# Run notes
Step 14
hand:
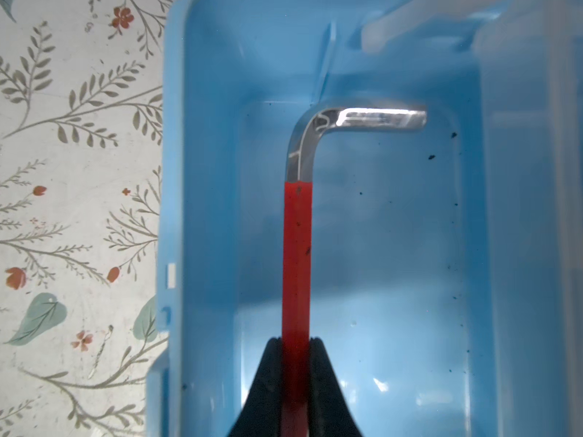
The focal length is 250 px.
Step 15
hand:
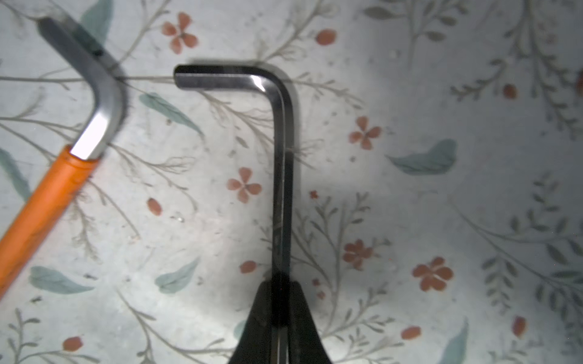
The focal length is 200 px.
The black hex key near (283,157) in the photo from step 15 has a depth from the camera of 86 mm.
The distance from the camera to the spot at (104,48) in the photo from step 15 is 83 mm.
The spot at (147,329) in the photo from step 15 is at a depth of 102 mm.
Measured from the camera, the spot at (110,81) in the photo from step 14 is 146 mm away.
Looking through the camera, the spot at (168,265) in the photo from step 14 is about 75 mm away.
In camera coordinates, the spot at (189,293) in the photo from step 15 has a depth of 98 mm.
